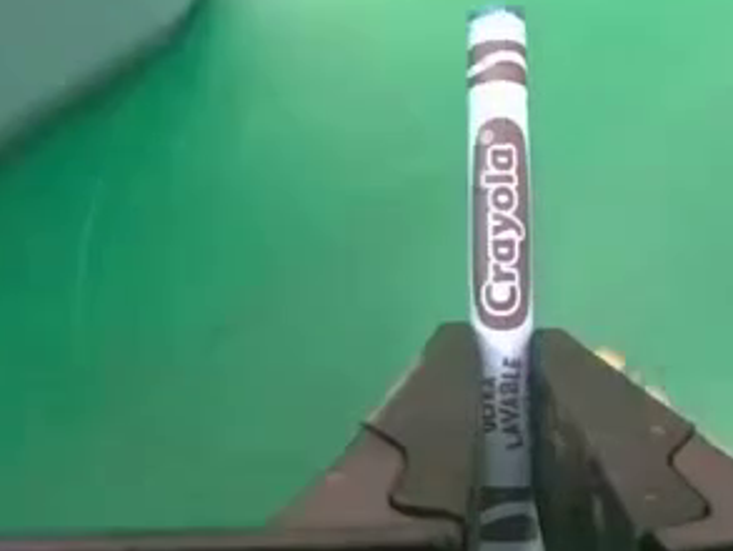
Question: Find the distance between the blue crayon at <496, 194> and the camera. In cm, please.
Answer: 10.5 centimetres

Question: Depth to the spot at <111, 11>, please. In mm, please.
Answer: 188 millimetres

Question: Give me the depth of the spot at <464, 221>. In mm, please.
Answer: 199 millimetres

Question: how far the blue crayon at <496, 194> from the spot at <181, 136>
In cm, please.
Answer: 12.4 centimetres

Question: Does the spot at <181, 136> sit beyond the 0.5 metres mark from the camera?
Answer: no

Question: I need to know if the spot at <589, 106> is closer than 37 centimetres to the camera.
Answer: yes

